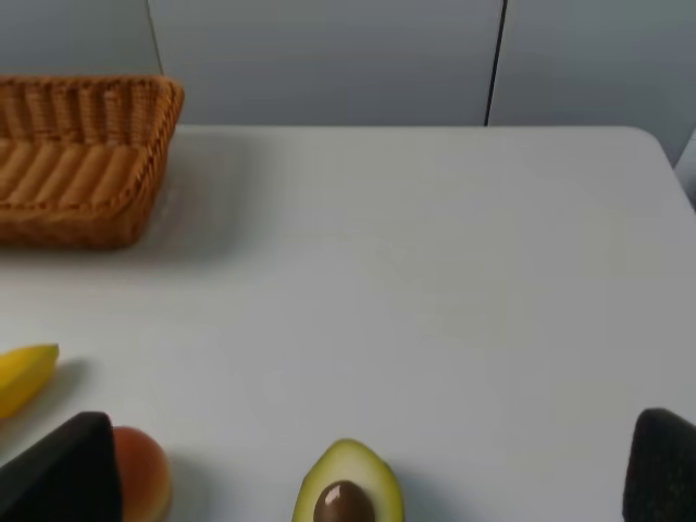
From the wrist camera view, how far is the avocado located at 351,486 from the fingertips? In metres, please. Roughly is fine.
Answer: 0.27
